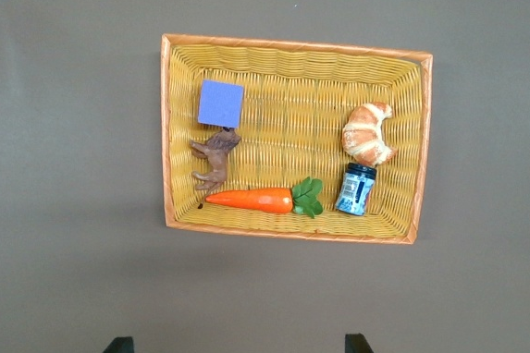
[request] If I'm looking through this camera, how far away is the basket located at (304, 88)? Report lengths in centimetres. Answer in JSON.
[reply] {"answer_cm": 57.6}
[request] What's the actual width across the basket located at (304, 88)? Report lengths in centimetres. Answer in JSON.
[reply] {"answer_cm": 39.2}
